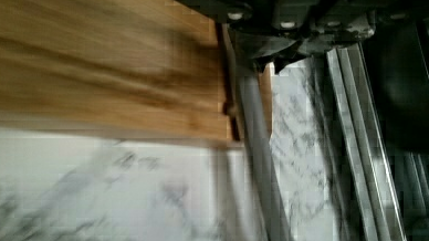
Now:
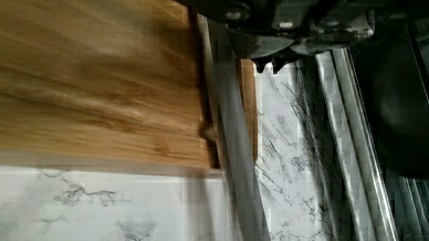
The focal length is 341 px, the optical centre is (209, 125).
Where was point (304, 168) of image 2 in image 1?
[314, 143]
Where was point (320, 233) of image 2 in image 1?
[327, 203]
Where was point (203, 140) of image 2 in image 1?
[227, 117]
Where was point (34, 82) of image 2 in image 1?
[101, 70]
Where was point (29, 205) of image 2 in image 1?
[95, 167]
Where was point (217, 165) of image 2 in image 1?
[237, 138]
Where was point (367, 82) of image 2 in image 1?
[374, 63]
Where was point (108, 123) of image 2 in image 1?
[154, 102]
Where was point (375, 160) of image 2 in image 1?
[379, 136]
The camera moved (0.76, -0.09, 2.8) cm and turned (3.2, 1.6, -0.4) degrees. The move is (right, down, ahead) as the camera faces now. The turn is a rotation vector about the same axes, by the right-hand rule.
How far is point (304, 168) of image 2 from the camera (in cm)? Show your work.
Match in image 1: (314, 143)
Lens distortion: small
With the camera's turn undone = (314, 143) rotated by (-3.2, -1.6, 0.4) degrees = (304, 163)
Shift in y = 163 - 168 = -5 px, too small to triangulate
Depth ~ 30.1 cm
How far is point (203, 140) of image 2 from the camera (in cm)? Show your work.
Match in image 1: (227, 117)
Lens distortion: small
With the camera's turn undone = (227, 117) rotated by (-3.2, -1.6, 0.4) degrees = (217, 136)
Shift in x = 217 - 203 = 14 px
Pixels from centre = 217 - 209 = 8 px
Depth = (focal length * move right - pixels from centre * move ahead) / shift = (341 * 0.76 - 8 * 2.8) / 14 = (259.16 - 22.4) / 14 = 236.76 / 14 = 16.9 cm
